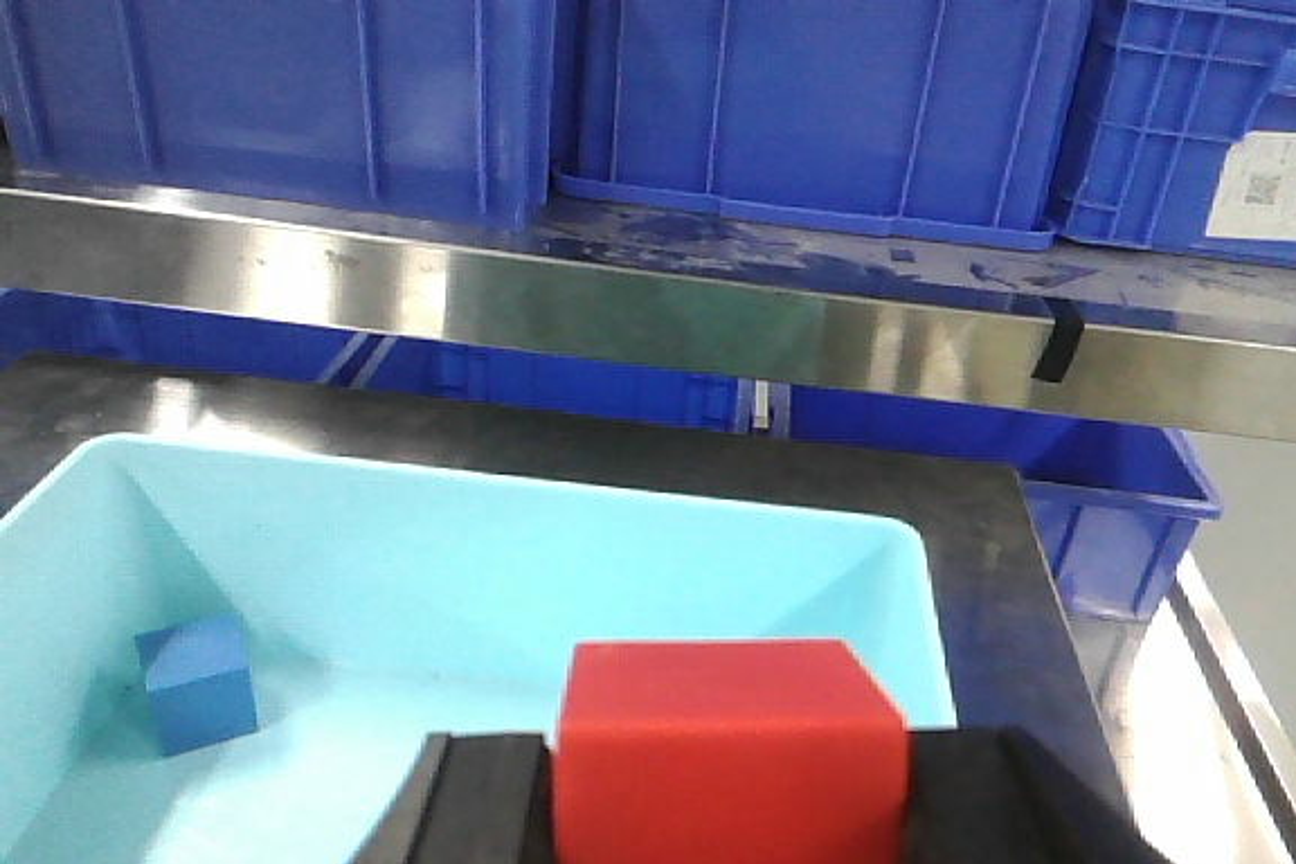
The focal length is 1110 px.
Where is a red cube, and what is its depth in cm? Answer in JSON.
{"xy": [732, 770], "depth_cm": 10.1}
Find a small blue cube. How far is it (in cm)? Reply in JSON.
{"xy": [196, 662], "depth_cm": 41.1}
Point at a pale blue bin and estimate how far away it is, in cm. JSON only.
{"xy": [412, 601], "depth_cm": 44.9}
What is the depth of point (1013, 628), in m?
0.538
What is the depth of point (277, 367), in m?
1.425
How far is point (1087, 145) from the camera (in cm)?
75.7
